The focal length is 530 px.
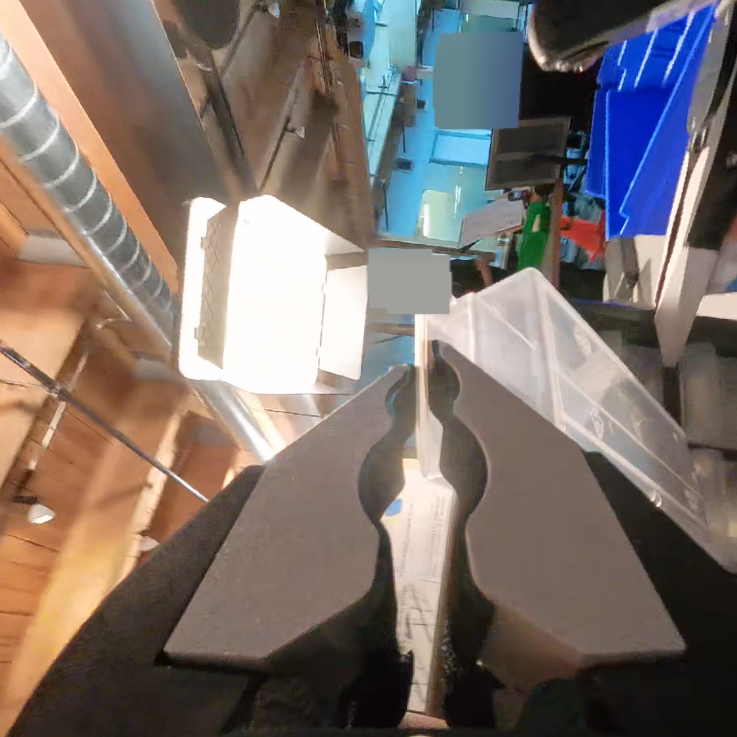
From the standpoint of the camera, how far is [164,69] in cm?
230.6

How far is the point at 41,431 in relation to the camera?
3.270 meters

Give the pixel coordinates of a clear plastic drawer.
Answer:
(573, 378)

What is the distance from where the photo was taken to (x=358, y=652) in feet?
0.226

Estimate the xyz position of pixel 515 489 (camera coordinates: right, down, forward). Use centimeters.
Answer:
(2.5, 2.1, 8.4)

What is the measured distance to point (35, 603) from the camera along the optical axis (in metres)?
3.296

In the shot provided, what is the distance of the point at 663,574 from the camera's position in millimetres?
67

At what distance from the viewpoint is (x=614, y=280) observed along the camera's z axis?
28.69 inches

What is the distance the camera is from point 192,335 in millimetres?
640

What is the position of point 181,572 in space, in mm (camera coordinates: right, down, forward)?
(-26, 30, 75)

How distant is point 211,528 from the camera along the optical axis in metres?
0.083

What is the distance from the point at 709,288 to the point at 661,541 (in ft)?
0.700
